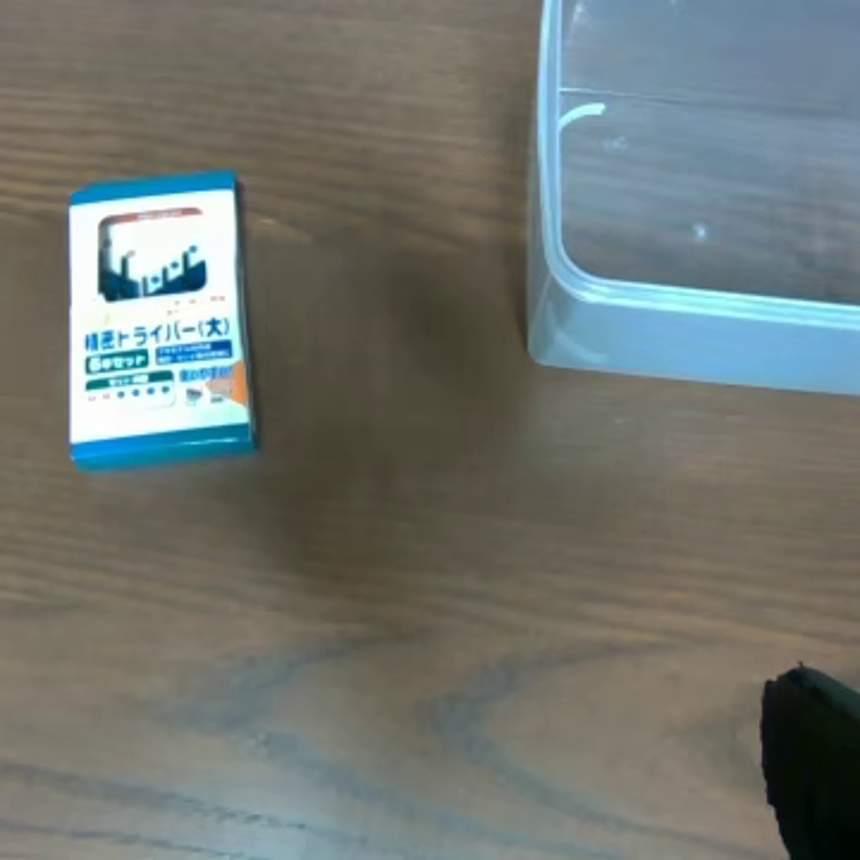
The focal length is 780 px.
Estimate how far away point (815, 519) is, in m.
0.343
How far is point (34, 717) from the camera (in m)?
0.311
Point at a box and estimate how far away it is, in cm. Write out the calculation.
Pixel: (161, 397)
Edge pixels: (71, 327), (244, 313)
Size in pixels = √((244 − 71)² + (327 − 313)²) = 174 px
Real size ≈ 7.7 cm
Depth = focal length × real size / size in pixels = 780 × 7.7 / 174 = 34.5 cm
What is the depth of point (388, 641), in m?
0.323
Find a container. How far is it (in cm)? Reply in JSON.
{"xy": [842, 170], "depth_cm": 40.1}
